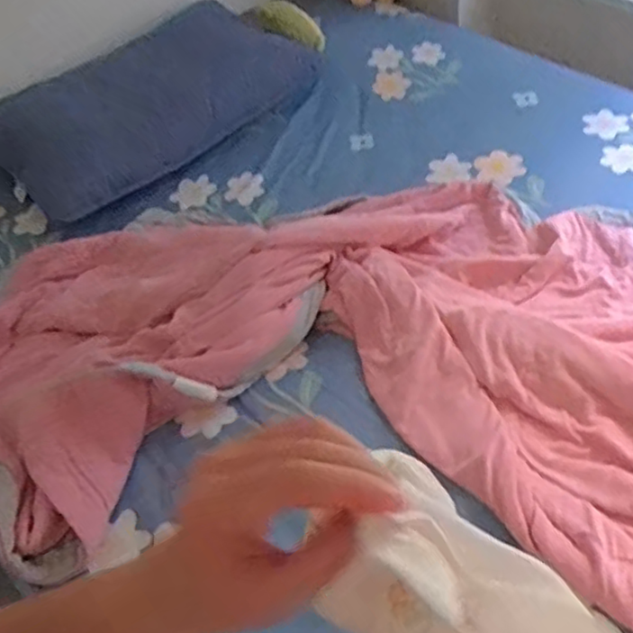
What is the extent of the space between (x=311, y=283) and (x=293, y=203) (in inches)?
13.29

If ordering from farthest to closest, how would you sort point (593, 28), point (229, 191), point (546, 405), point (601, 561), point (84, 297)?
point (593, 28) → point (229, 191) → point (84, 297) → point (546, 405) → point (601, 561)

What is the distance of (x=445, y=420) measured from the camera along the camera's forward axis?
0.925 m

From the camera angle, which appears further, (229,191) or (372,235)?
(229,191)

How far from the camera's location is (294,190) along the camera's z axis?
1362mm

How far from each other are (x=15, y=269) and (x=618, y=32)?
1.499 m

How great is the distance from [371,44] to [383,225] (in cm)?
69.8

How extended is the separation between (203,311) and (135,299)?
14.7 centimetres

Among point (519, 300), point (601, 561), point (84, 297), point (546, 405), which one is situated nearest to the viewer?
point (601, 561)

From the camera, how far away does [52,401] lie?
1.007 m

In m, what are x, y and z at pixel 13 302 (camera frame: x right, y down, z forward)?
(-0.533, -0.025, 1.215)

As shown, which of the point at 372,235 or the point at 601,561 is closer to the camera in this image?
the point at 601,561

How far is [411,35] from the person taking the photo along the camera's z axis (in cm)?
159.0

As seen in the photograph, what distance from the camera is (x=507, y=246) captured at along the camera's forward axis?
3.675ft

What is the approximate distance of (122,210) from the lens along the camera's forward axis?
1.374 metres

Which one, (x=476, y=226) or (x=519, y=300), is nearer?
(x=519, y=300)

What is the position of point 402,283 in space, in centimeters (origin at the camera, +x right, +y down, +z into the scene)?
(14.1, -5.4, 104.6)

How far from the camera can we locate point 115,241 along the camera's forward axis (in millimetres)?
1245

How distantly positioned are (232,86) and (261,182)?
0.839 ft

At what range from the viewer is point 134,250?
1219 mm

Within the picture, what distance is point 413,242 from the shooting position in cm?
114.5

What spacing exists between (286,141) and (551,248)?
656 millimetres

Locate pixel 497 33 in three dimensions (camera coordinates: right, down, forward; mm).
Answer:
(493, -768, 1751)
